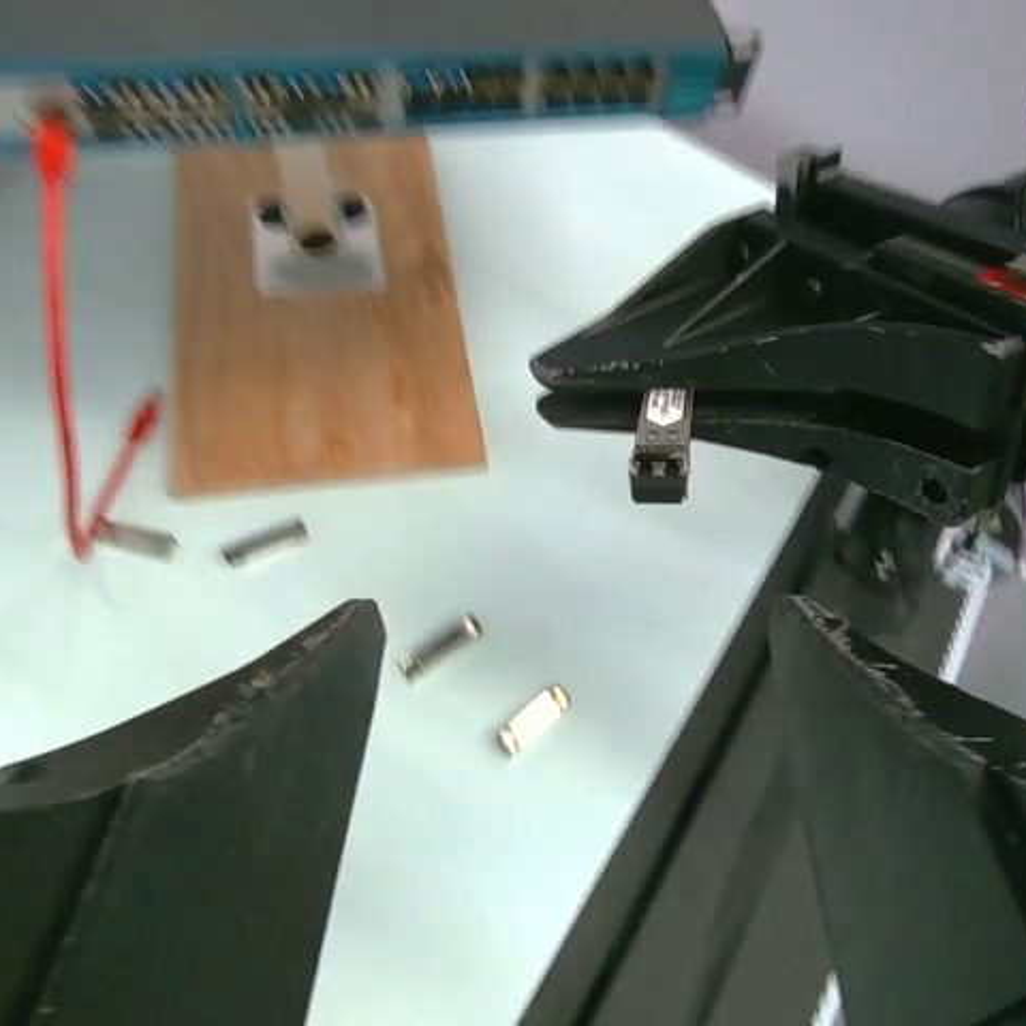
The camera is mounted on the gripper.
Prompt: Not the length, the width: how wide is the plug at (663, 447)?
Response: 0.013m

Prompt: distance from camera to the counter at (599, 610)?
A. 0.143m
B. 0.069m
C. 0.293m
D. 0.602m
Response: D. 0.602m

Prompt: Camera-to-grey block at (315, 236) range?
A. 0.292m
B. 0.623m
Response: B. 0.623m

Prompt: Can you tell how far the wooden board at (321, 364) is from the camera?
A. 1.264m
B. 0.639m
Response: B. 0.639m

